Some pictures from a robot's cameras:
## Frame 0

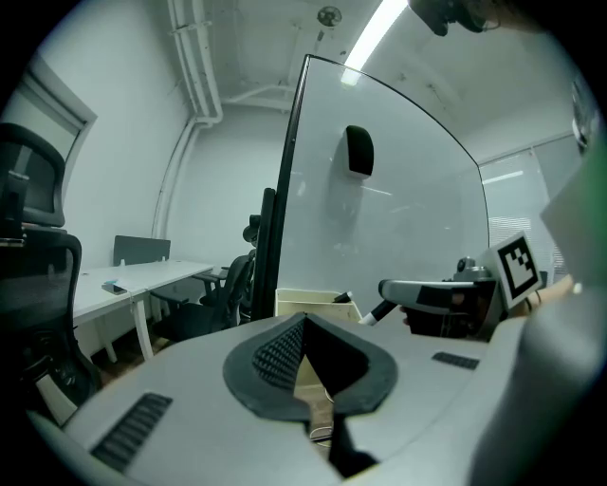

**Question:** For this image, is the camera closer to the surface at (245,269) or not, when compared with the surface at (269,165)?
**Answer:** yes

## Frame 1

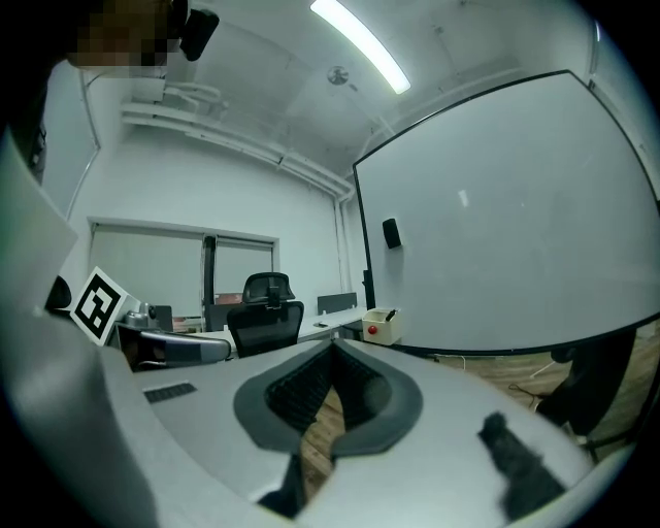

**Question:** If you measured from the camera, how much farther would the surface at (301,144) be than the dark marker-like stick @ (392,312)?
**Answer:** 69.1 in

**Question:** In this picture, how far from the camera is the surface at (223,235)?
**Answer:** 62.9 in

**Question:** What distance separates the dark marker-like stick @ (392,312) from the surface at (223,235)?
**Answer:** 75.2 in

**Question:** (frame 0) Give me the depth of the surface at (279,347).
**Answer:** 2.6 in

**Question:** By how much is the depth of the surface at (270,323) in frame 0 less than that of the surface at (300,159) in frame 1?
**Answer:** 69.9 in

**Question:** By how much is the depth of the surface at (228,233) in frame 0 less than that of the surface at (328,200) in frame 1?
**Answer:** 41.7 in

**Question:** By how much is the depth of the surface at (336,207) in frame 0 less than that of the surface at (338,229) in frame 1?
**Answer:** 99.8 in

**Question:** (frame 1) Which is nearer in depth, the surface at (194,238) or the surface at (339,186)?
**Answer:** the surface at (194,238)

